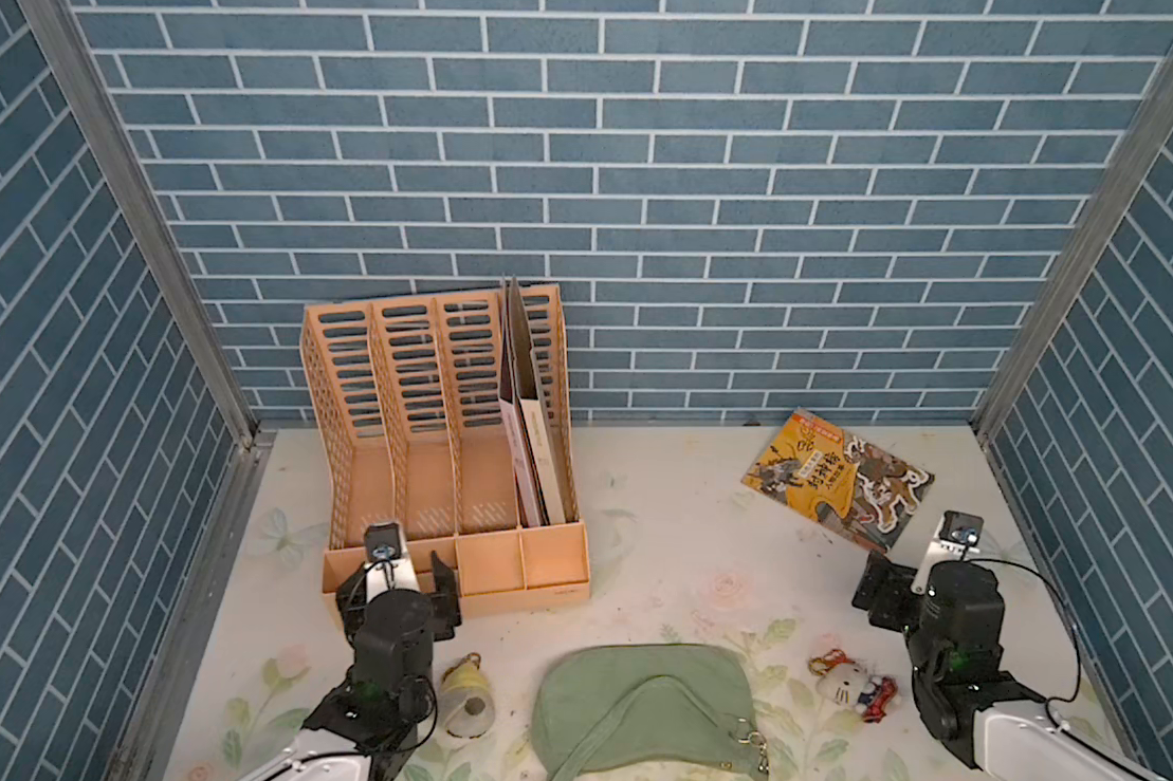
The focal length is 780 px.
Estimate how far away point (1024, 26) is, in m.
0.830
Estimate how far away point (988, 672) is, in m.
0.697
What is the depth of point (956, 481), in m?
1.176
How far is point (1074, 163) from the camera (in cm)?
94.7
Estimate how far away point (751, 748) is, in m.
0.878
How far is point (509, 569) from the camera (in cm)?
100.4
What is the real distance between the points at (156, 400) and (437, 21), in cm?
59.8
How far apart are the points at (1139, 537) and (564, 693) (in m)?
0.717
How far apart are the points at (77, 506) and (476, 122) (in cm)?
62.5
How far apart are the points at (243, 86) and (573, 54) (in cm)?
37.2
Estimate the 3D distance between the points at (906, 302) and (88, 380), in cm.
104.7
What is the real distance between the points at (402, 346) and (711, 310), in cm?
43.4
